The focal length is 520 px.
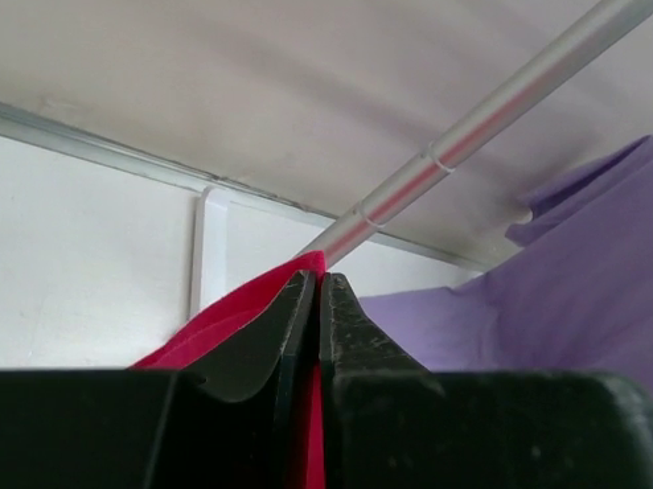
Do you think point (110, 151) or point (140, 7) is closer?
point (140, 7)

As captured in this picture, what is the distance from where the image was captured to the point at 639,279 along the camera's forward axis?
602 millimetres

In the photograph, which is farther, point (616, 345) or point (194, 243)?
point (616, 345)

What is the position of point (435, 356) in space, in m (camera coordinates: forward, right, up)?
(0.666, 0.140, -0.143)

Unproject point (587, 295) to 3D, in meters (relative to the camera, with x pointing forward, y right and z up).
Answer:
(0.658, 0.336, -0.066)

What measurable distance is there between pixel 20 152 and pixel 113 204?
0.096 metres

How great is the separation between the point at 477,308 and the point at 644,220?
26.0cm

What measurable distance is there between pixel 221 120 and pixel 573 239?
1.566 feet

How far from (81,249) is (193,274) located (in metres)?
0.108

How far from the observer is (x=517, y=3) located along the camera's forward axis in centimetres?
50.6

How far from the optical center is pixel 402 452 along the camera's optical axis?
0.031 metres

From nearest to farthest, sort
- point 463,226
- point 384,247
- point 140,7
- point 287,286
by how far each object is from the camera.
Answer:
1. point 287,286
2. point 140,7
3. point 384,247
4. point 463,226

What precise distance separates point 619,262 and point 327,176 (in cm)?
38.1

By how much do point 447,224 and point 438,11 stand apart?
37.4cm

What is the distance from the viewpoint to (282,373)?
0.081 meters

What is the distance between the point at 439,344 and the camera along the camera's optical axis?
69.7 centimetres

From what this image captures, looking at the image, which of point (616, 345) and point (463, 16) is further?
point (616, 345)

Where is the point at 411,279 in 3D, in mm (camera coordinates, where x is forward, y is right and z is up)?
(756, 125, -51)

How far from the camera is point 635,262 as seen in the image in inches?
23.98

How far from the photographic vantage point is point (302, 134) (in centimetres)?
60.8

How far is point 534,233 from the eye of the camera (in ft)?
2.420

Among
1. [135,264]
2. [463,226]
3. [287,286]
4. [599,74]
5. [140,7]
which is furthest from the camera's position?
[463,226]

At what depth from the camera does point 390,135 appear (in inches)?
24.87
